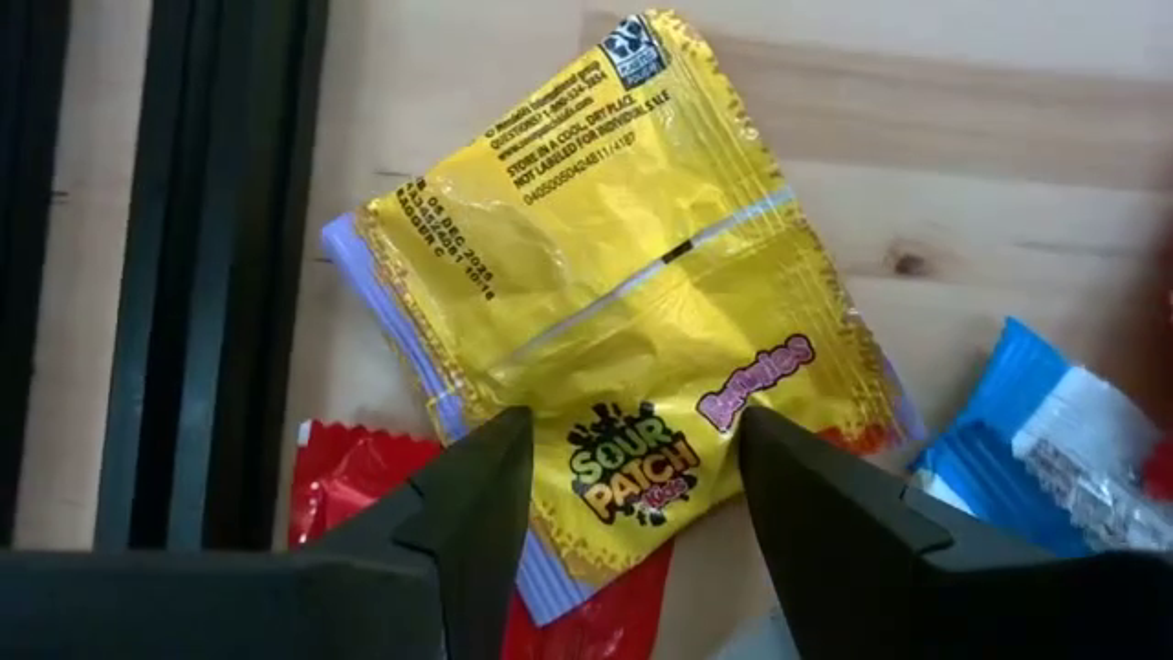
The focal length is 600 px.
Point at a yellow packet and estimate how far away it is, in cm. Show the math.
Pixel: (614, 349)
Edge pixels: (502, 119), (718, 502)
Size in pixels = √((718 - 502)² + (502 - 119)²) = 440 px
Physical size ≈ 7.4 cm
Depth = focal length × physical size / size in pixels = 600 × 7.4 / 440 = 10.1 cm
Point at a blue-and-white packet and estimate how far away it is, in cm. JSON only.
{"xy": [1054, 431], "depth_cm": 9.6}
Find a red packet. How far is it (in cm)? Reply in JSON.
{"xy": [358, 466], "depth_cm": 10.7}
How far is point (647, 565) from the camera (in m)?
0.104
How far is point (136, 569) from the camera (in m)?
0.034
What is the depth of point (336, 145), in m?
0.114
